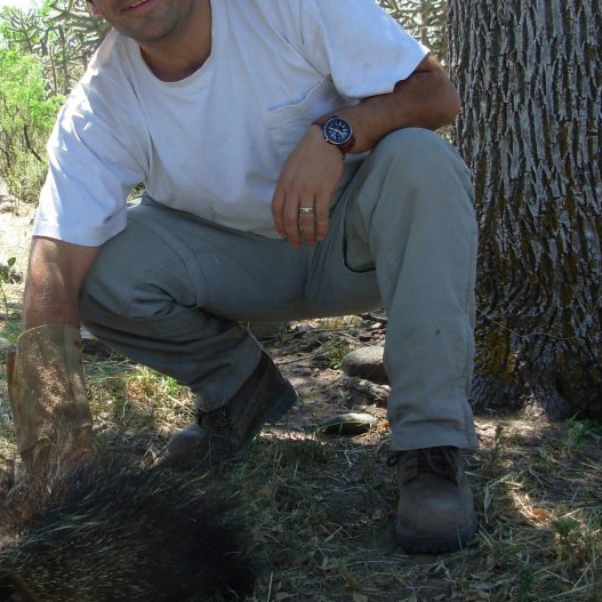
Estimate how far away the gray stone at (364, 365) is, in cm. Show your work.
Edges: (340, 365), (384, 365)
Actual size: about 17.3 cm
Size in the image = 384 - 340 = 44 px
Focal length: about 1070 px
Depth = focal length * actual size / size in the image = 1070 * 17.3 / 44 = 420.7 cm
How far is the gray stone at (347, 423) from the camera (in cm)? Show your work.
Edges: (321, 424), (376, 424)
Actual size: about 19.2 cm
Size in the image = 376 - 321 = 55 px
Depth = focal length * actual size / size in the image = 1070 * 19.2 / 55 = 373.5 cm
